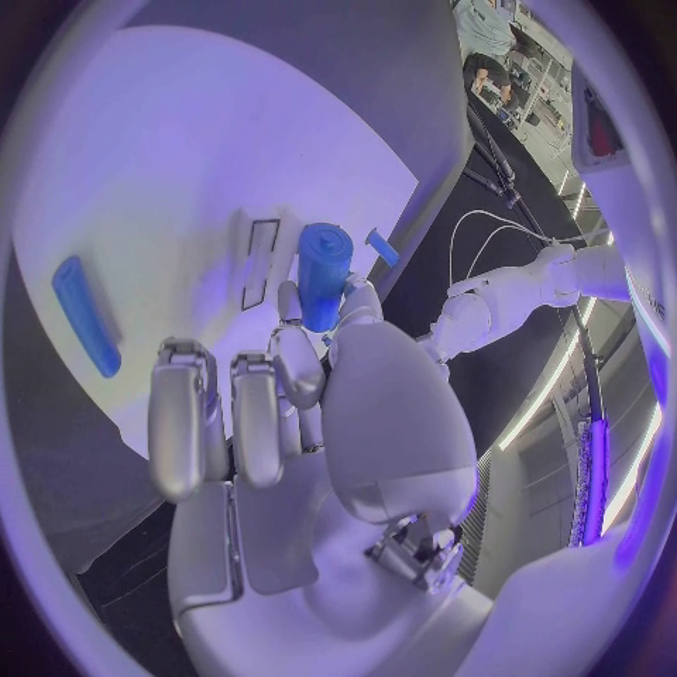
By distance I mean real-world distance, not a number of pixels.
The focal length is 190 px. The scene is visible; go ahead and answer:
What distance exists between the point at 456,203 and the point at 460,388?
0.743 metres

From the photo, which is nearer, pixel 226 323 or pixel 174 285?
pixel 174 285

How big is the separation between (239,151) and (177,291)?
0.217ft

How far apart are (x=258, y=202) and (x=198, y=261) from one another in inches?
1.66

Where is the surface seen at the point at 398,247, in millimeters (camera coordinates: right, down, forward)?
(150, -163, 397)

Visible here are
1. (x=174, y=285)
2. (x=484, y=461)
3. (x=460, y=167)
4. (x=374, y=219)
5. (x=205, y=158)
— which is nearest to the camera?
(x=205, y=158)

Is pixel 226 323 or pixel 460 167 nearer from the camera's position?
pixel 226 323

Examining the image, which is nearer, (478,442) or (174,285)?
(174,285)

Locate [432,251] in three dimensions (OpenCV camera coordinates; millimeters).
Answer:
(368, -253, 618)

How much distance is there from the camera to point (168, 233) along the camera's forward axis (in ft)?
0.206

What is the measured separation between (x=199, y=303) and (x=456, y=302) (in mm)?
366

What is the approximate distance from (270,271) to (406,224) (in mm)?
327

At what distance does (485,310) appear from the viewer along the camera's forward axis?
272 millimetres

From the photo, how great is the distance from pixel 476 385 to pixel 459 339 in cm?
80.1

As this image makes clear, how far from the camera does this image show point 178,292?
85 millimetres

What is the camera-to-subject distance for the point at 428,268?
2.125ft

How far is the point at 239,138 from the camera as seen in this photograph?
62 mm

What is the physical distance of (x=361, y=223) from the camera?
19.8cm

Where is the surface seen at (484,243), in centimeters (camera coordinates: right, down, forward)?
(52.9, -26.3, 50.7)

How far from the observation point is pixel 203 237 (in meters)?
0.080

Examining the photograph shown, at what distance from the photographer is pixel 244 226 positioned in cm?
9.0

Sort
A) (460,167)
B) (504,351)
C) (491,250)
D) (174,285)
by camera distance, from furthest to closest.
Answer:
(504,351) → (491,250) → (460,167) → (174,285)

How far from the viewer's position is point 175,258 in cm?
7.3
